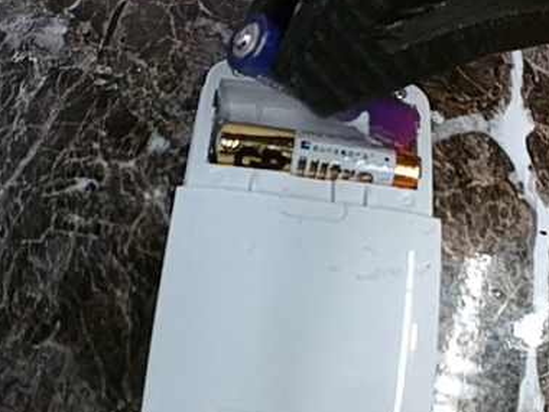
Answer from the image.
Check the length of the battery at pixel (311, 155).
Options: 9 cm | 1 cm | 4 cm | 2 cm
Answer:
4 cm
